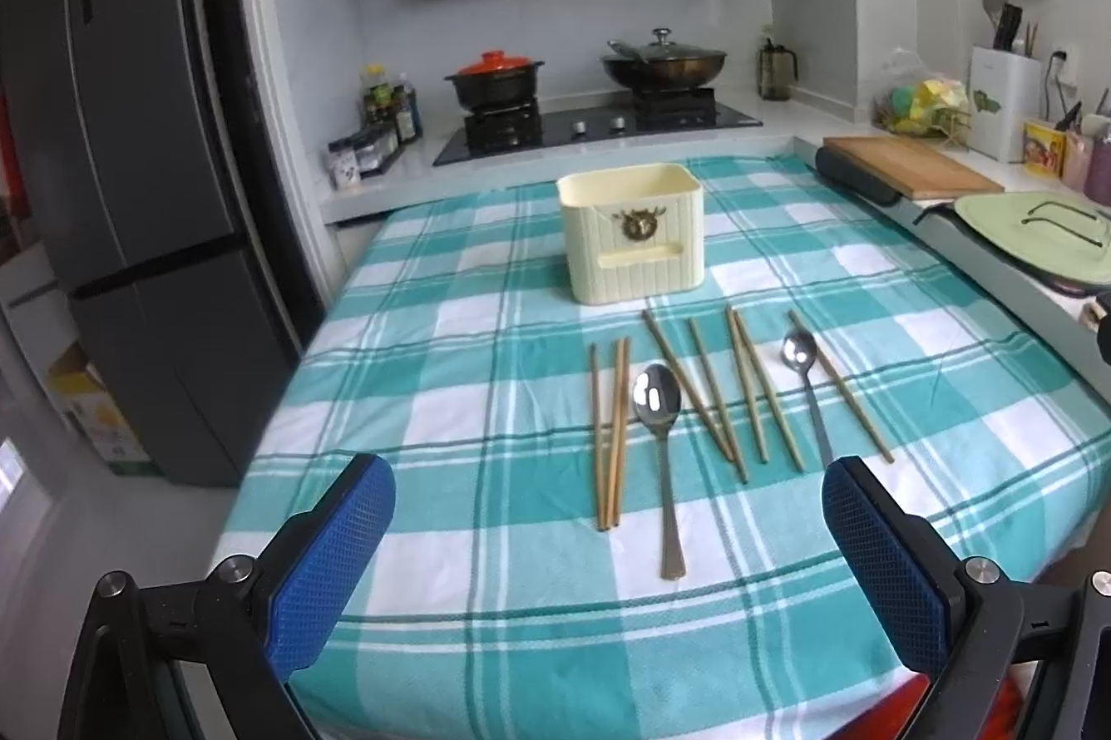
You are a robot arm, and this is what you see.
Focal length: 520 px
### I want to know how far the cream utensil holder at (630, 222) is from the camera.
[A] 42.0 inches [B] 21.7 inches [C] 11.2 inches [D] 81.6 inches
[B]

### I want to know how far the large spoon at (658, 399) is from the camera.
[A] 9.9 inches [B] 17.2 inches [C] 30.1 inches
[B]

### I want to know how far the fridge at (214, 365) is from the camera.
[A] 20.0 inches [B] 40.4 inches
[B]

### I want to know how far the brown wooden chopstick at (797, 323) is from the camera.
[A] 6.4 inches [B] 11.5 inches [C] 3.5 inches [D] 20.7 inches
[D]

